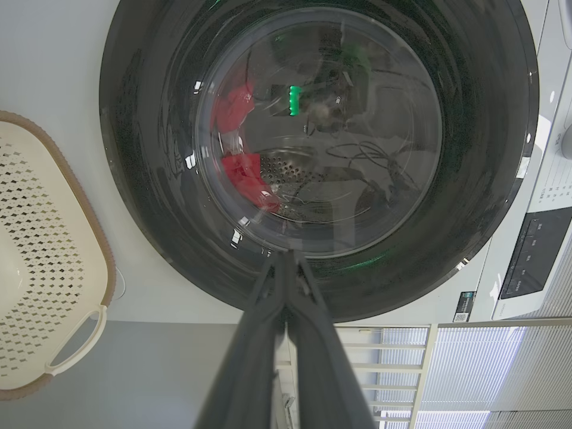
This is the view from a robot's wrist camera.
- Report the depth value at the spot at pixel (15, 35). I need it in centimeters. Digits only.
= 31.4
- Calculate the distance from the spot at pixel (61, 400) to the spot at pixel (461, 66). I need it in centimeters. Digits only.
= 75.2
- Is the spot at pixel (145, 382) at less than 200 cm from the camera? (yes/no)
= yes
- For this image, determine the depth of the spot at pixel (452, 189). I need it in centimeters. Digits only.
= 31.8
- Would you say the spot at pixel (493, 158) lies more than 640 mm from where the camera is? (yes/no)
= no
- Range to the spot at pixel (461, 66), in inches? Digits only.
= 10.4
